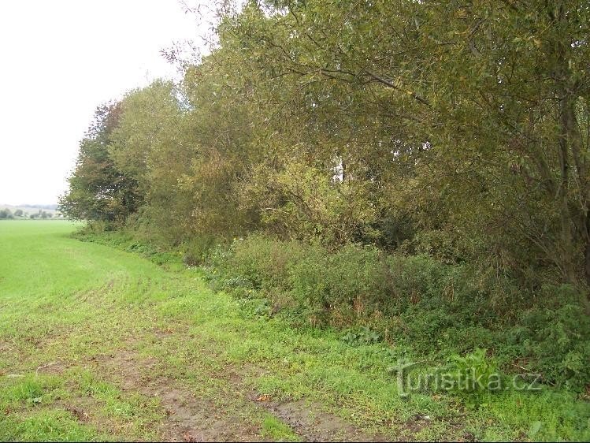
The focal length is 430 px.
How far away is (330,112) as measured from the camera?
6.29m

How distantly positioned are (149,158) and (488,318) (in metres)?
16.7

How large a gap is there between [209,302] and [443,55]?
684 cm

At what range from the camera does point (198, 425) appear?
166 inches

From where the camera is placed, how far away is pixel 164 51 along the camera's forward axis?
53.8 feet

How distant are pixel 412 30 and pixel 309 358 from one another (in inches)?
184

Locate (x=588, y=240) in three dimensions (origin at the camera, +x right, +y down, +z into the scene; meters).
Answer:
(4.08, 0.27, 5.95)

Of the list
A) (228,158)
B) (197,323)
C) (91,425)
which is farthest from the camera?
(228,158)

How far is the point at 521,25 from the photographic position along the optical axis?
4599 mm

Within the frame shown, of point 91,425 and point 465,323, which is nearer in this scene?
point 91,425

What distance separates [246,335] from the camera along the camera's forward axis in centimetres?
724

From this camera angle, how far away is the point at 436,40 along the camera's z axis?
533 cm

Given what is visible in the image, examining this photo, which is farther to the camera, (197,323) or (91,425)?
(197,323)

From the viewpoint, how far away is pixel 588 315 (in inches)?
206

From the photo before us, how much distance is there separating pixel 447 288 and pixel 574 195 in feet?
8.21

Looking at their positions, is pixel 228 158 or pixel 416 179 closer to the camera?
pixel 416 179

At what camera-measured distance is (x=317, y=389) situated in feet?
16.6

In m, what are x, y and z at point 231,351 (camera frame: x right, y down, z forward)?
(-0.93, 1.93, 6.36)

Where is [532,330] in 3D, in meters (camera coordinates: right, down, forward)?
(3.17, 1.45, 5.71)

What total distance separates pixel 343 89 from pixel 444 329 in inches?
150

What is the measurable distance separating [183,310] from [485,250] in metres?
6.06

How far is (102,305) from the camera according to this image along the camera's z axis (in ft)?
32.6

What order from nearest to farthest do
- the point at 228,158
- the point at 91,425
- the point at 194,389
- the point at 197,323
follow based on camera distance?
the point at 91,425
the point at 194,389
the point at 197,323
the point at 228,158
